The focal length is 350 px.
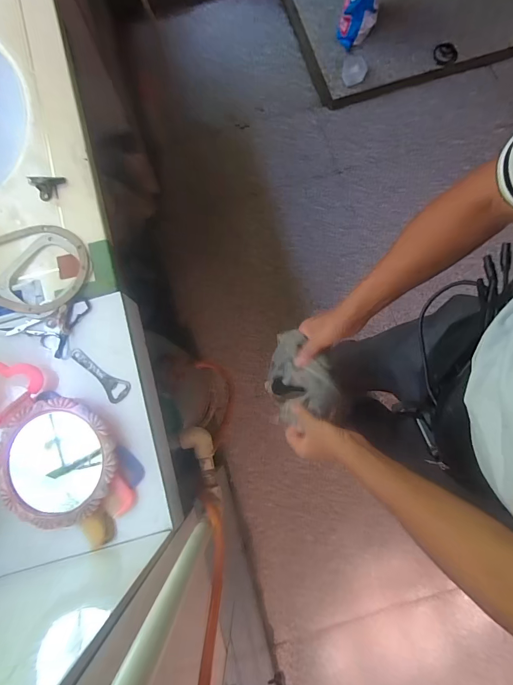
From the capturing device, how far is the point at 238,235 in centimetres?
150.2

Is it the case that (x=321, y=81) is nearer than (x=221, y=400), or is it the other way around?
(x=221, y=400)

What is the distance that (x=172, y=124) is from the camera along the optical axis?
160.6cm

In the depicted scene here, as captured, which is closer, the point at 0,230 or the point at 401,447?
the point at 0,230

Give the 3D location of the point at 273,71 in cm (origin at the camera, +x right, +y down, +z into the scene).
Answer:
(7.4, -126.8, 165.3)

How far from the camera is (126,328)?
52.8 cm

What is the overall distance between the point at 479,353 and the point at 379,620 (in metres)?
1.182

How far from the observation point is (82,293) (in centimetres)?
53.7

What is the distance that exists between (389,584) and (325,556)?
22.7 cm

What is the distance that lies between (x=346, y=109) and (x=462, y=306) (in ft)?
4.848

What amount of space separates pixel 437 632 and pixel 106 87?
2050mm

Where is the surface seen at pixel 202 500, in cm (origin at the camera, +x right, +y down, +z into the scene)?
(-9.3, 27.1, 58.8)

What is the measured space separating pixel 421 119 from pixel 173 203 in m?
1.150

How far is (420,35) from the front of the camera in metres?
1.596

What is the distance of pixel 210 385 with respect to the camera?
1275 millimetres

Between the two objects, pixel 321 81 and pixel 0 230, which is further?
pixel 321 81

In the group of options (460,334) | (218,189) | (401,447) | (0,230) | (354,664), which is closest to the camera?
(460,334)

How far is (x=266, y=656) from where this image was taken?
1.088m

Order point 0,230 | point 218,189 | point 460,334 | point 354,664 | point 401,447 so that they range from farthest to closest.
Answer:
point 218,189, point 354,664, point 401,447, point 0,230, point 460,334

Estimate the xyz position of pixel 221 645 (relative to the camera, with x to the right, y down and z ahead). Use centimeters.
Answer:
(-5.9, 50.7, 57.3)

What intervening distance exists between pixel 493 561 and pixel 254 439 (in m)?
0.974

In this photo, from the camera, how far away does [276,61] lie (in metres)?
1.673

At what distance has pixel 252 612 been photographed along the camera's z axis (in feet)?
3.721
